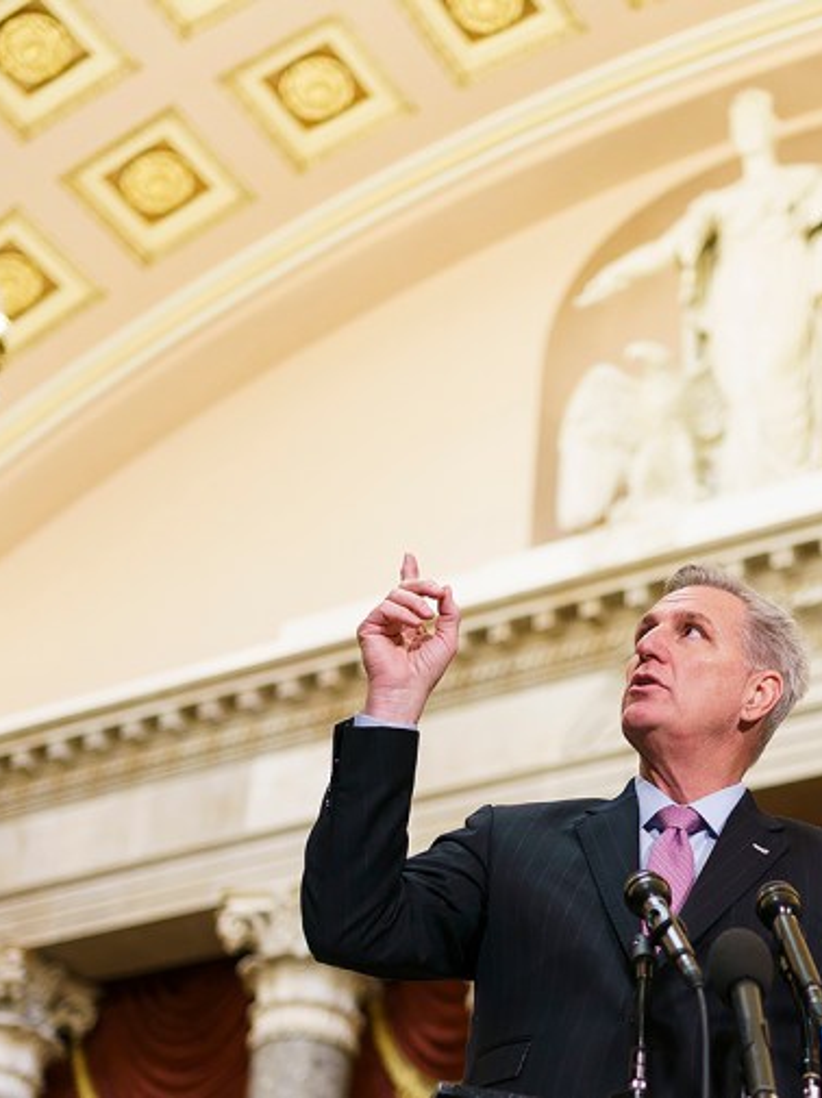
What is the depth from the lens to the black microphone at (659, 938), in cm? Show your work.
Opposite edges: (631, 876), (649, 986)
Real span across the view ~ 11.5 cm
Span in the image = sqrt((649 - 631)**2 + (986 - 876)**2) = 111 px
Focal length ~ 2540 px
Distance from the camera = focal length * real span / span in the image = 2540 * 11.5 / 111 = 263.2 cm
